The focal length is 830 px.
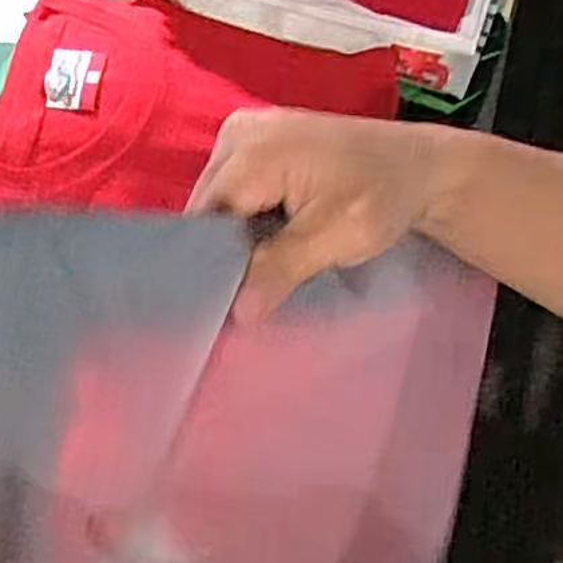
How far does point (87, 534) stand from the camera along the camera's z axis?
294 mm

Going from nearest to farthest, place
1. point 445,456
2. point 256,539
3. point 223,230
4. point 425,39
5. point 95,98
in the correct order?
point 223,230 < point 256,539 < point 445,456 < point 95,98 < point 425,39

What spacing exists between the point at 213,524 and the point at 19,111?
35.7 cm

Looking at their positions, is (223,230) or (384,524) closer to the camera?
(223,230)

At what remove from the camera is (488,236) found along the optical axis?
0.41 metres

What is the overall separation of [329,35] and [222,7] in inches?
3.48

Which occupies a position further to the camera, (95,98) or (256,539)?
(95,98)

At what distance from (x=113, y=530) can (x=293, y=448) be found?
95mm

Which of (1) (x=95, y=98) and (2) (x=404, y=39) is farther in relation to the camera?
(2) (x=404, y=39)

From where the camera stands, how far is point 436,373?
1.449ft

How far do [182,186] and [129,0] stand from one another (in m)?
0.17

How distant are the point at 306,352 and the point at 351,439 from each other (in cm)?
6.8

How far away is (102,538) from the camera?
29.8 cm

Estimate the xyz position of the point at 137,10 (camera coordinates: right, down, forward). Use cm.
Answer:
(-10.9, -20.5, 61.7)

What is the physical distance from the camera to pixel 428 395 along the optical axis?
442 millimetres

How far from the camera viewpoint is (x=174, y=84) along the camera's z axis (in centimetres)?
58.1

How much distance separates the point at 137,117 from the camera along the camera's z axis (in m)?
0.56

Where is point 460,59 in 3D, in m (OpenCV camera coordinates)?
(0.142, -0.177, 0.672)

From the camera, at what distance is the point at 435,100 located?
2.349ft

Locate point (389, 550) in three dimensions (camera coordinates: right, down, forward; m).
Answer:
(0.058, 0.147, 0.457)

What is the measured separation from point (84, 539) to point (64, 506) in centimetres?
1.7

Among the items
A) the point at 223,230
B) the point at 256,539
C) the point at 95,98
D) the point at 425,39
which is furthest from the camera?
the point at 425,39

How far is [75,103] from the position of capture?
56.9 centimetres
